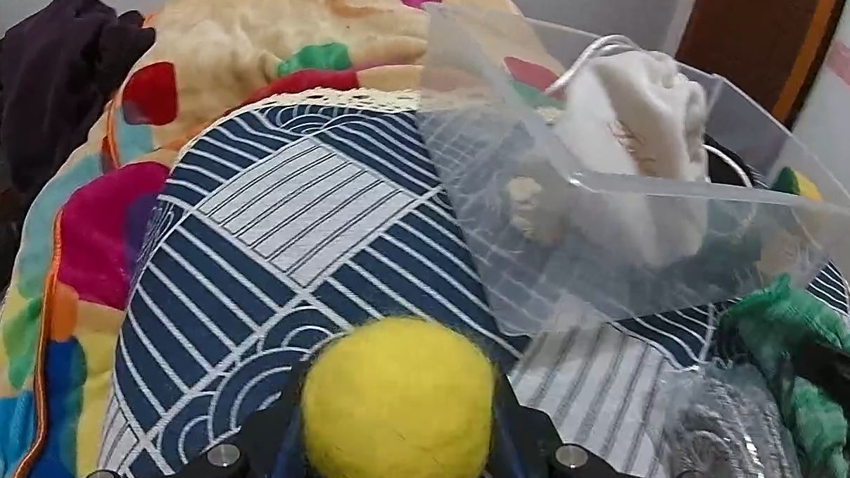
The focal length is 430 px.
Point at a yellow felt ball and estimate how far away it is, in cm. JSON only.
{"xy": [400, 416], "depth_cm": 8.5}
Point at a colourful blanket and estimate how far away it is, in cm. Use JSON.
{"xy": [69, 247], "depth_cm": 30.1}
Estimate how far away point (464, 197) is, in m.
0.170
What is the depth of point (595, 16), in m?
1.554
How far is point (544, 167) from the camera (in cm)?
10.4
